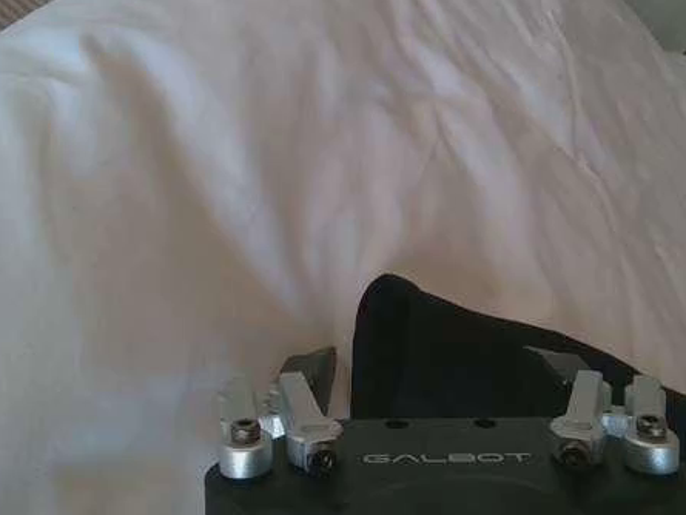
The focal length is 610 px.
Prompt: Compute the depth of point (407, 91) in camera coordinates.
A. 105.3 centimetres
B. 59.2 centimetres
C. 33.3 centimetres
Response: C. 33.3 centimetres

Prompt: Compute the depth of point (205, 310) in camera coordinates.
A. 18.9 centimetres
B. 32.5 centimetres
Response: A. 18.9 centimetres

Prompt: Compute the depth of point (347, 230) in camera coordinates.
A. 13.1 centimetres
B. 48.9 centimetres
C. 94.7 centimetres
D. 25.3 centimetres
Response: D. 25.3 centimetres

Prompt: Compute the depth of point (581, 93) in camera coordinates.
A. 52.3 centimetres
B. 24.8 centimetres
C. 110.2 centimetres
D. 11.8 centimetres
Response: A. 52.3 centimetres

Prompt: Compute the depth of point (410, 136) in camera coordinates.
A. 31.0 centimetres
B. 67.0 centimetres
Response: A. 31.0 centimetres

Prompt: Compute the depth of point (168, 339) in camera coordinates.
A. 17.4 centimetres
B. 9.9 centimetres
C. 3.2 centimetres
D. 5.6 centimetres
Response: A. 17.4 centimetres

